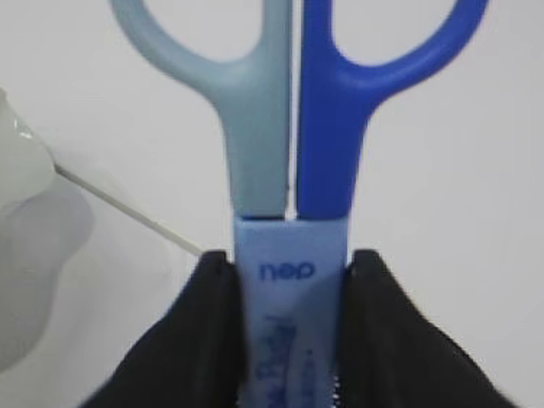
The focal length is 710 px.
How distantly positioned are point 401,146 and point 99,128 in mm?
175

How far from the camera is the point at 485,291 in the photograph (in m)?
0.329

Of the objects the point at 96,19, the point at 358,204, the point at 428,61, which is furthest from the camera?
the point at 96,19

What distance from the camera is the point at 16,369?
26.7 centimetres

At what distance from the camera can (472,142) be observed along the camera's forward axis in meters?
0.431

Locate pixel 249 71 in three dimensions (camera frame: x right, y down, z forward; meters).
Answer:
(-0.003, -0.019, 0.098)

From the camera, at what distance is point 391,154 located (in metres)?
0.411

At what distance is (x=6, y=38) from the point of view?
1.533ft

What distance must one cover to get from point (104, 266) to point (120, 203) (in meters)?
0.046

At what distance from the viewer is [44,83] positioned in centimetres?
42.8

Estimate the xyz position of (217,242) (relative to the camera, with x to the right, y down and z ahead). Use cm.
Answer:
(-2.5, 1.7, 33.3)

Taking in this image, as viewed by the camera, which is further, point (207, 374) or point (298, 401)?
point (298, 401)

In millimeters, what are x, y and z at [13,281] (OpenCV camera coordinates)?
(-105, 31, 299)

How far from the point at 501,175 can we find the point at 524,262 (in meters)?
0.074

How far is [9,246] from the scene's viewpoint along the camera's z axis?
0.314m

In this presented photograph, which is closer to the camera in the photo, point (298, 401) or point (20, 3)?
point (298, 401)

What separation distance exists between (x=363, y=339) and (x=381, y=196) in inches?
11.29

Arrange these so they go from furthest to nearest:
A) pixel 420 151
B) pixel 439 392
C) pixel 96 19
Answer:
1. pixel 96 19
2. pixel 420 151
3. pixel 439 392

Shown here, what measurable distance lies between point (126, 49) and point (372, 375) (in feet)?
1.374

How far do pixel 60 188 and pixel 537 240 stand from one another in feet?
0.784

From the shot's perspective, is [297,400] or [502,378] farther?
[502,378]

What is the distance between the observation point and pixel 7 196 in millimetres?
275

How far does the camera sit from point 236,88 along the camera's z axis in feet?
0.325
